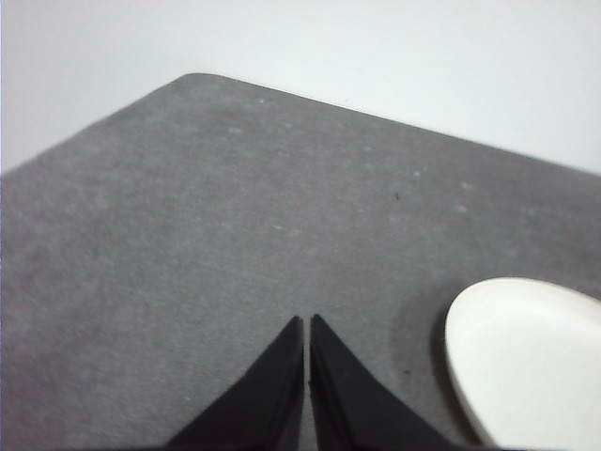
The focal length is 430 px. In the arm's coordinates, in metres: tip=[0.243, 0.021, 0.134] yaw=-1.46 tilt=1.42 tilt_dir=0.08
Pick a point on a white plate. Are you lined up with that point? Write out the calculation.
White plate: at (531, 362)
Where the gripper would land, going straight down: below the picture
Error right in the picture ≈ 0.186 m
Error up in the picture ≈ 0.124 m
Picture right, in the arm's axes = (cos(yaw), sin(yaw)) = (cos(-1.46), sin(-1.46)) = (0.111, -0.994)
Picture up, in the arm's axes = (-sin(yaw), cos(yaw)) = (0.994, 0.111)
Move = error right · picture right + error up · picture up = 0.186 · (0.111, -0.994) + 0.124 · (0.994, 0.111) = (0.144, -0.171) m
Goal = tip + move = (0.243, 0.021) + (0.144, -0.171) = (0.387, -0.150) m
Distance to move = √(0.144² + (-0.171)²) = 0.224 m
Lined up (within 0.02 m)? 0.224 ≥ 0.02, so no
